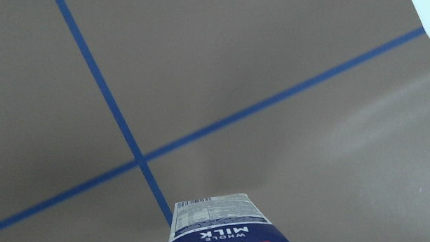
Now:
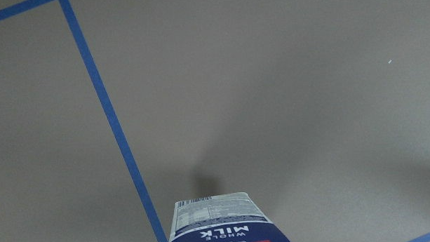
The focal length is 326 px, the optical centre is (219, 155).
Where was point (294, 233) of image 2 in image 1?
out of view
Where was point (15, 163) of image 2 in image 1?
out of view
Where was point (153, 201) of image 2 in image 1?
out of view
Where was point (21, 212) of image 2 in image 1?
out of view
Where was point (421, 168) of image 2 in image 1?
out of view
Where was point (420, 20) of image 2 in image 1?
out of view
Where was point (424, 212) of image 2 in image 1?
out of view
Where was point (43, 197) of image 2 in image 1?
out of view
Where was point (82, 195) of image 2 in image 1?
out of view
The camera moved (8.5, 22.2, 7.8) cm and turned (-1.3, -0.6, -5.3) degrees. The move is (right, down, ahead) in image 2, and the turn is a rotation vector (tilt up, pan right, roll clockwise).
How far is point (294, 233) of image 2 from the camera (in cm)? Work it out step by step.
In image 1: out of view, so can't triangulate
Estimated depth ≈ 36.8 cm
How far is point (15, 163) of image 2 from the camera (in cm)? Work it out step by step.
In image 1: out of view, so can't triangulate
Estimated depth ≈ 34.3 cm
